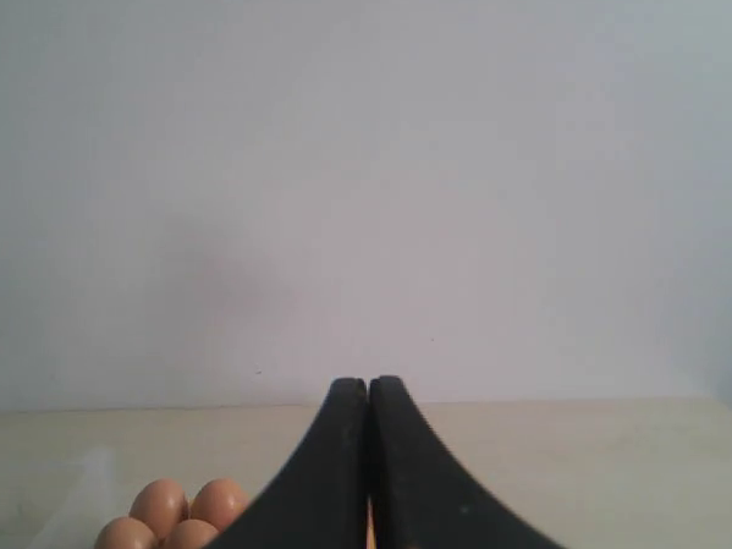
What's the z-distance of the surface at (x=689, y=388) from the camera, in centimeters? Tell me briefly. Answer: The z-distance from the camera to the surface at (x=689, y=388) is 72.7 centimeters.
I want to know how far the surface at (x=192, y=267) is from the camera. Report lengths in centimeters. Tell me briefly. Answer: From the lens, the surface at (x=192, y=267) is about 68.1 centimeters away.
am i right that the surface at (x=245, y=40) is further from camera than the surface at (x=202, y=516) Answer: Yes.
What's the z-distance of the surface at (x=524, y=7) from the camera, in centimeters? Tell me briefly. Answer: In this image, the depth of the surface at (x=524, y=7) is roughly 60.3 centimeters.
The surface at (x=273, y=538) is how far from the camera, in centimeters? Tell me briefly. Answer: The surface at (x=273, y=538) has a depth from the camera of 6.8 centimeters.
